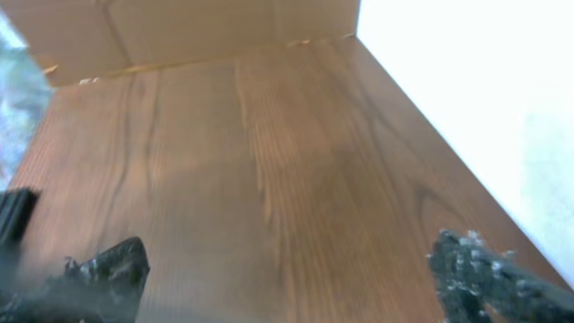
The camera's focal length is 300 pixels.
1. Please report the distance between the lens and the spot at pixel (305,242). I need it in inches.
17.0
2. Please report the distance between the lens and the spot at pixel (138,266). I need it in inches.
3.6
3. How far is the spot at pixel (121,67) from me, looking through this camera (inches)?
29.5
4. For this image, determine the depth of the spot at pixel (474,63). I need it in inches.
17.6
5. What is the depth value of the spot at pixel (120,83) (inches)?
28.7
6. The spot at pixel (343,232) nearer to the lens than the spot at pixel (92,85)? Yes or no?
Yes
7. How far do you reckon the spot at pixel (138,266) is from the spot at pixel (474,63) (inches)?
20.4
